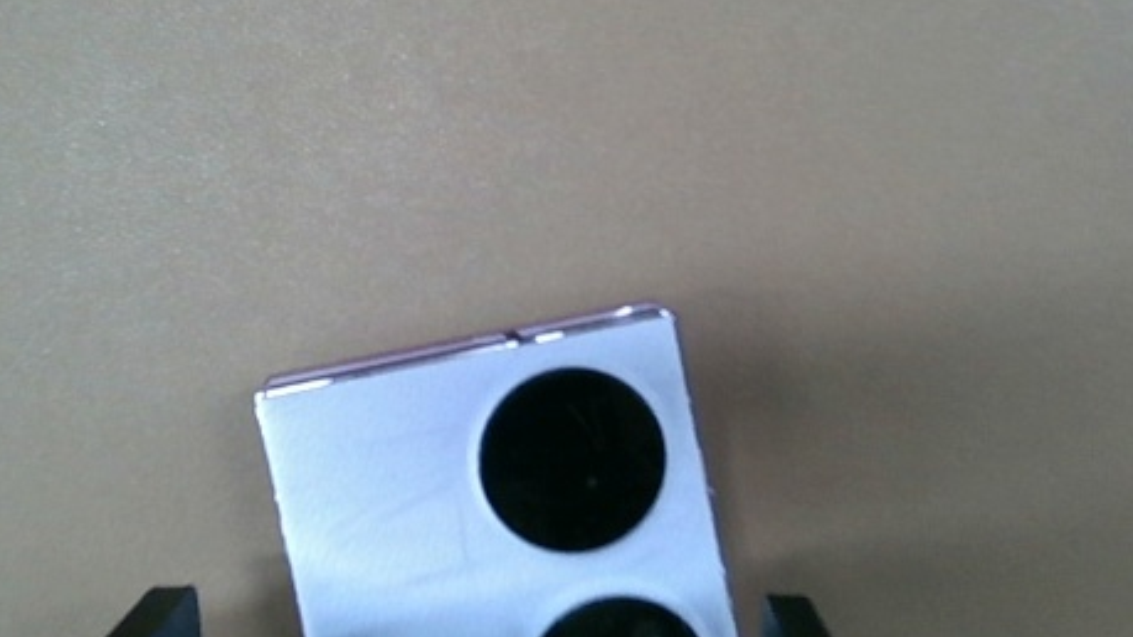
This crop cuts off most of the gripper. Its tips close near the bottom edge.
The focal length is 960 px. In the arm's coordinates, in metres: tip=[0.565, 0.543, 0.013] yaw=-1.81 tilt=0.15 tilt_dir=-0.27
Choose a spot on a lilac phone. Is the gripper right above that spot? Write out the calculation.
Lilac phone: pixel (509, 601)
Going straight down, the gripper lands at: (488, 618)
Gap right in the image ~ 0.004 m
Gap up in the image ~ 0.004 m
Image right, in the arm's axes = (cos(yaw), sin(yaw)) = (cos(-1.81), sin(-1.81)) = (-0.237, -0.972)
Image up, in the arm's axes = (-sin(yaw), cos(yaw)) = (0.972, -0.237)
Move = gap right * image right + gap up * image up = 0.004 * (-0.237, -0.972) + 0.004 * (0.972, -0.237) = (0.003, -0.005) m
Target = tip + move = (0.565, 0.543) + (0.003, -0.005) = (0.568, 0.538) m
Distance to move = sqrt(0.003**2 + (-0.005)**2) = 0.006 m
Lined up (within 0.02 m)? 0.006 < 0.02, so yes
